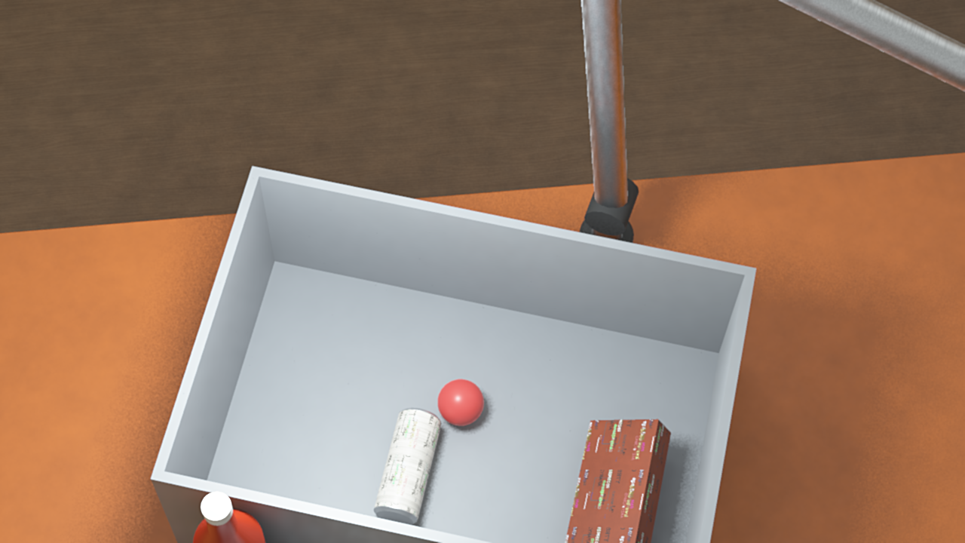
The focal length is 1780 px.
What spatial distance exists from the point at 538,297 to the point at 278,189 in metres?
0.352

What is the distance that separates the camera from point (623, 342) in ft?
7.349

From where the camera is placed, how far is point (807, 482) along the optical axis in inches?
85.14

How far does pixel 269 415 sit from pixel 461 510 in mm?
265

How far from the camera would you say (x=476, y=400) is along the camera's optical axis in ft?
7.047

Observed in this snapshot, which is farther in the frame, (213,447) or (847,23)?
(213,447)

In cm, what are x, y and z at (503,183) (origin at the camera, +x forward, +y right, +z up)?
(306.4, 3.7, 15.1)

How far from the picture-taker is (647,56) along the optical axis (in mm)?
3188

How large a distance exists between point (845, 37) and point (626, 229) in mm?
1114

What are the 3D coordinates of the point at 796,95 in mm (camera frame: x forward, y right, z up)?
(3157, 557, 312)

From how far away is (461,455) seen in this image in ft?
7.109

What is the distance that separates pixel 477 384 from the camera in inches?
87.00

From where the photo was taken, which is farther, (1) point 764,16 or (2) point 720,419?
(1) point 764,16

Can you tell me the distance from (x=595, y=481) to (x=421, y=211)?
380 mm

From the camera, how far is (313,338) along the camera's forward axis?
2234mm

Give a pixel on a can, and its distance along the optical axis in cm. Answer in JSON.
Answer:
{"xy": [408, 466], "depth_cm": 210.3}

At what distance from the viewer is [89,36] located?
3.185m

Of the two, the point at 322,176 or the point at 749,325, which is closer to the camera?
the point at 749,325
